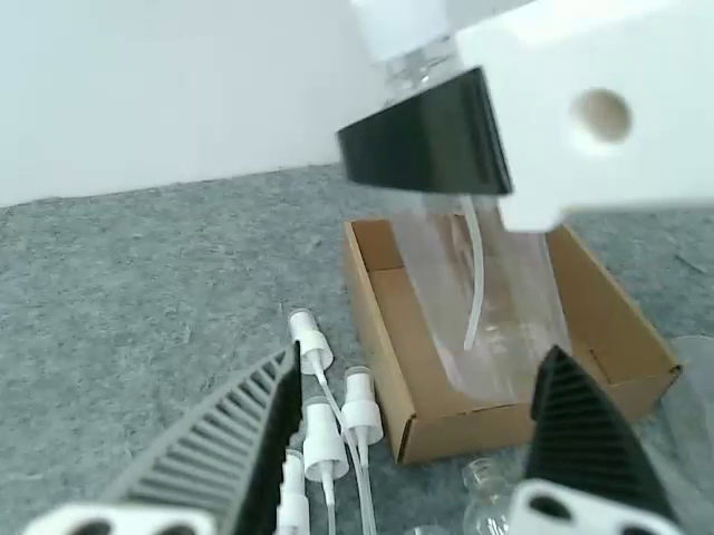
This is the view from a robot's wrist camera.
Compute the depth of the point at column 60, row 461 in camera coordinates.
Estimated at 34.2 centimeters.
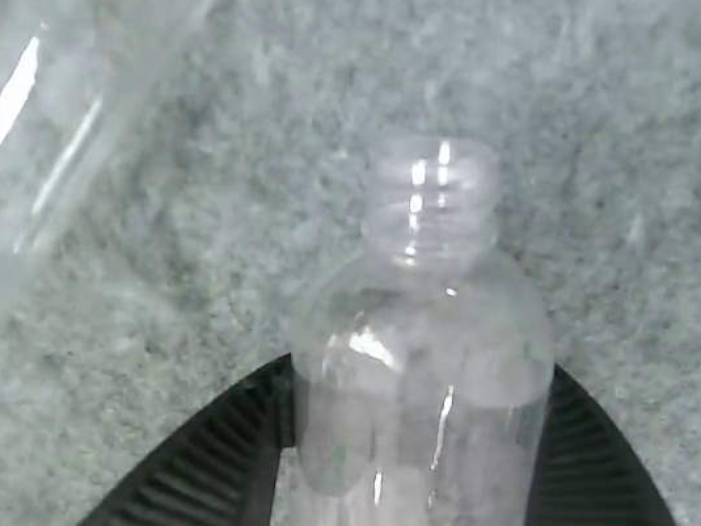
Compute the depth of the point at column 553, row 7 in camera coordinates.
Estimated at 9.8 centimeters.
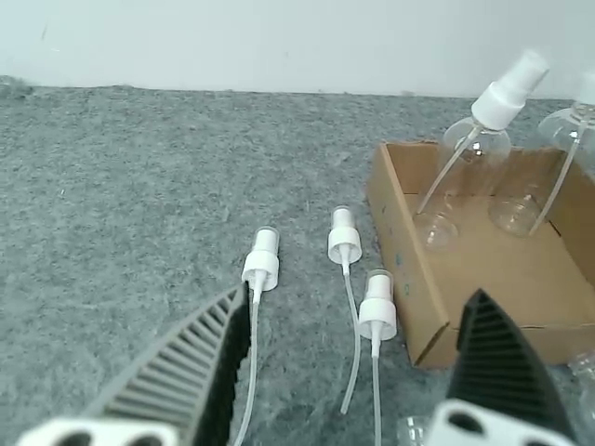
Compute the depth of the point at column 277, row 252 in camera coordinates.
Estimated at 35.0 centimeters.
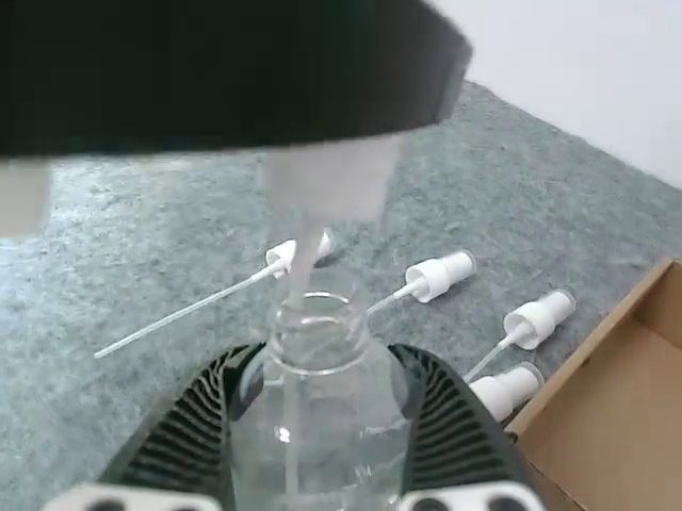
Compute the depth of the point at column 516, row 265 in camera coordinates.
Estimated at 31.8 centimeters.
